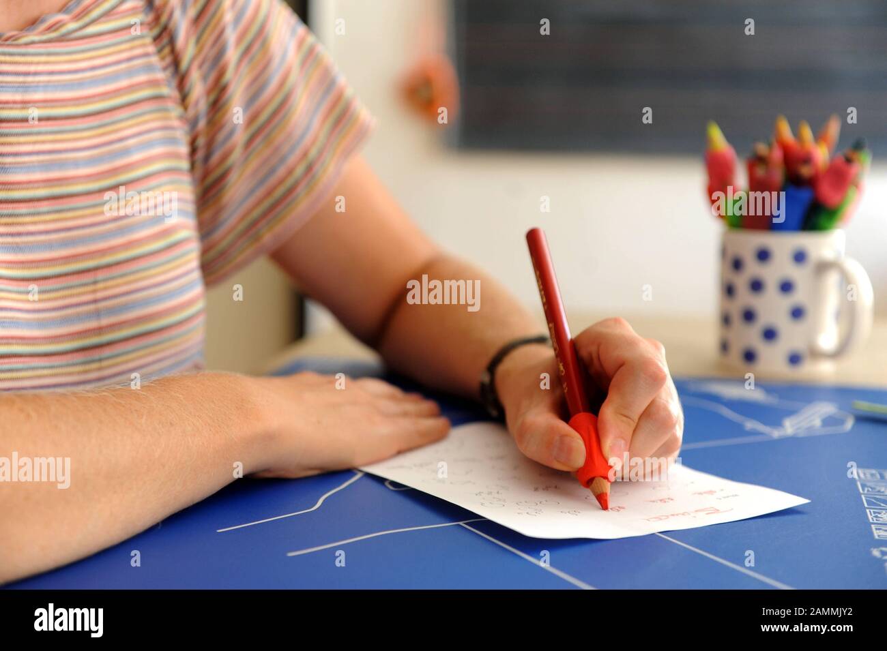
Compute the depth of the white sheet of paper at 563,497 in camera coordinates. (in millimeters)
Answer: approximately 708 mm
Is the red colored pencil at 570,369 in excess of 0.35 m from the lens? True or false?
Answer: true
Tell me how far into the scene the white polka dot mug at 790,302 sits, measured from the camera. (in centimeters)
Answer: approximately 100.3 cm
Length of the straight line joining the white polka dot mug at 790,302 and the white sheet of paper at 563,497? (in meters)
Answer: approximately 0.368 m
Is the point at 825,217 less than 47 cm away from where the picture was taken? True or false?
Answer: false
